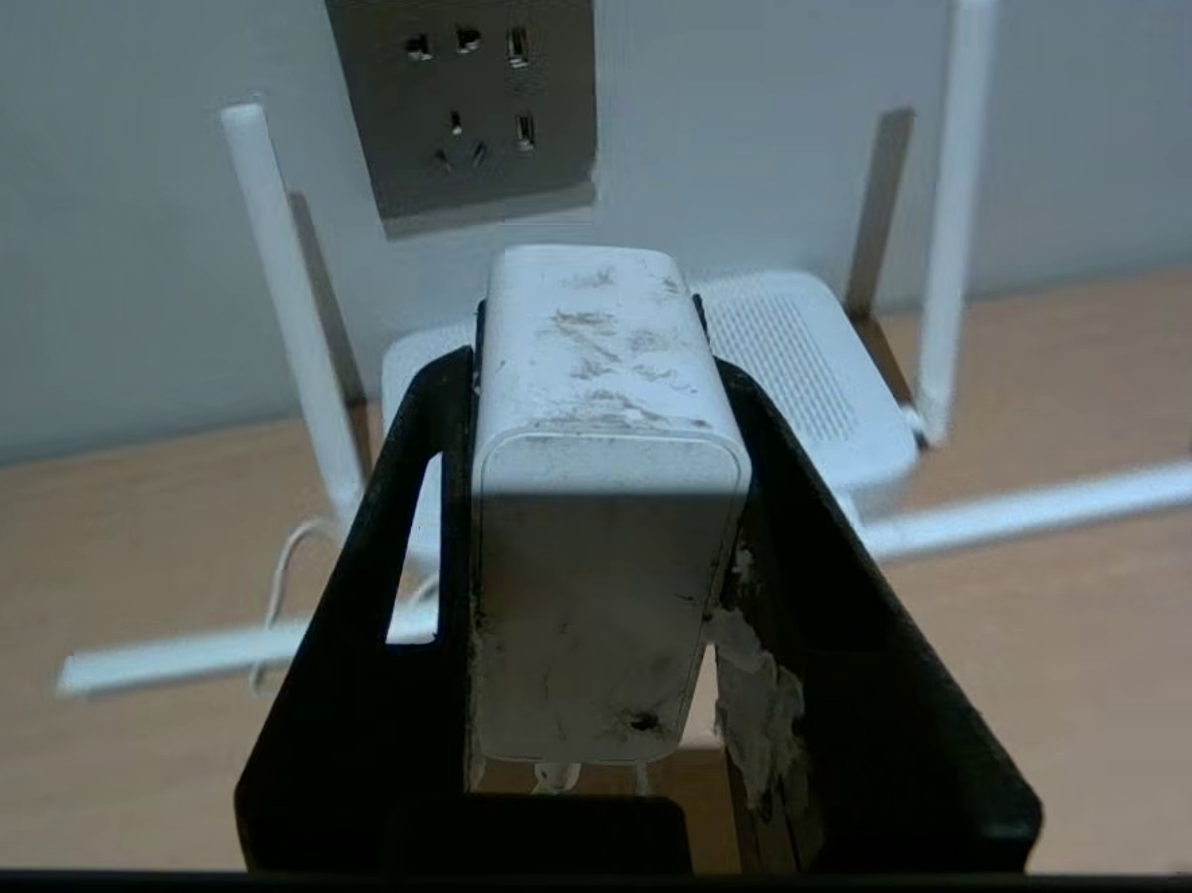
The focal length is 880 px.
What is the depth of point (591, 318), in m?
0.12
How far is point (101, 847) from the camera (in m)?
0.32
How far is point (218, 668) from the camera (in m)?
0.35
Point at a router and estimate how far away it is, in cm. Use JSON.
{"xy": [816, 369], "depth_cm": 36.4}
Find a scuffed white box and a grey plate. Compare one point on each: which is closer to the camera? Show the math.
Scuffed white box: at (602, 501), depth ≈ 10.4 cm
Grey plate: at (461, 82), depth ≈ 30.0 cm
Depths: 10.4 < 30.0
Closer to the camera: scuffed white box
